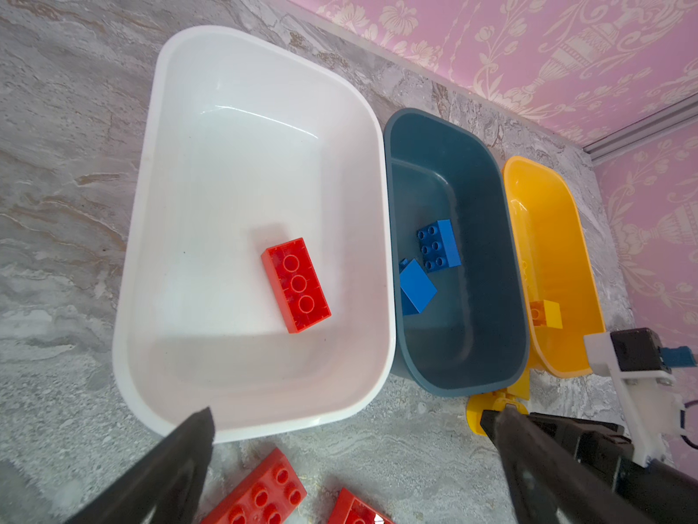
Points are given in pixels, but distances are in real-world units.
From the spot at pixel (425,129) to the spot at pixel (531,170) it is 179 millimetres.
From the spot at pixel (71,405) to the spot at pixel (169,185) it is 141 millimetres.
From the spot at pixel (123,291) to the spot at pixel (80,79) it is 173 millimetres.
